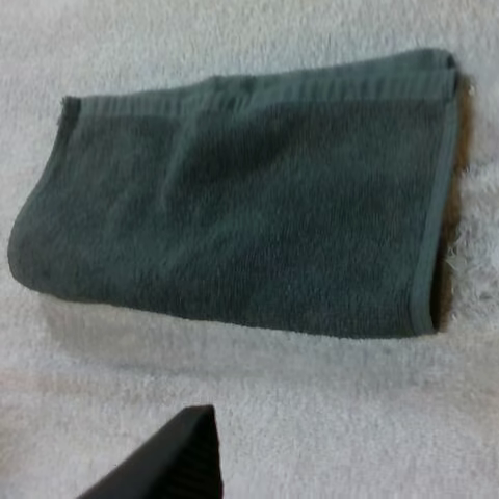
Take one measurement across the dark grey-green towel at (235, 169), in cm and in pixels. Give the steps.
Real size: about 13.4 cm
Edges: (218, 320), (246, 76)
Size in pixels = sqrt((246 - 218)^2 + (320 - 76)^2) = 246 px
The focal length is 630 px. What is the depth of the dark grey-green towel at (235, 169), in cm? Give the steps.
Distance = focal length * real size / size in pixels = 630 * 13.4 / 246 = 34.3 cm
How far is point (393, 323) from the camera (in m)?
0.285
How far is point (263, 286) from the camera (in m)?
0.316
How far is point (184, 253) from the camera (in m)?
0.339
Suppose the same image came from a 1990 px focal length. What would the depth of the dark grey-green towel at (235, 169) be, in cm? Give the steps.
Distance = focal length * real size / size in pixels = 1990 * 13.4 / 246 = 108.4 cm
